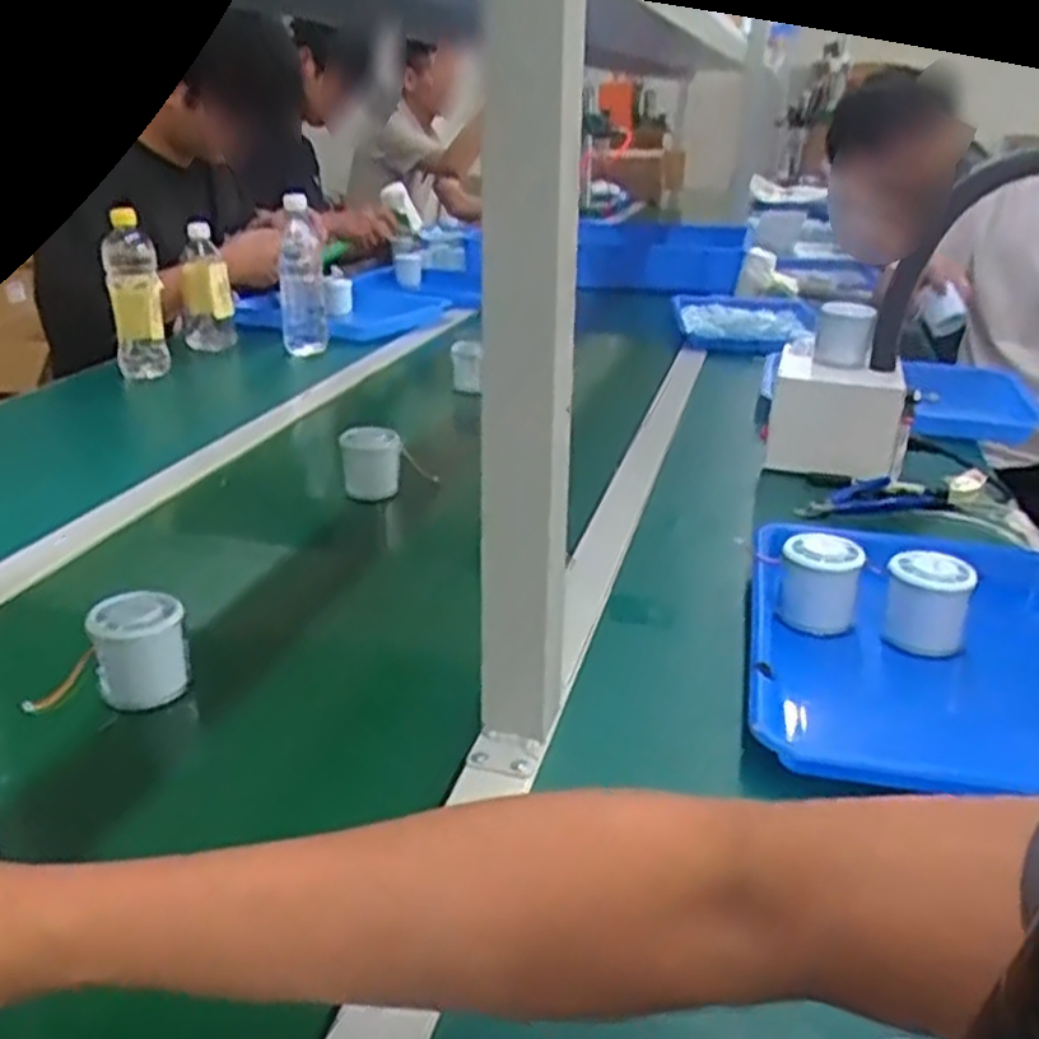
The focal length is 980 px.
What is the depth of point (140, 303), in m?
1.297
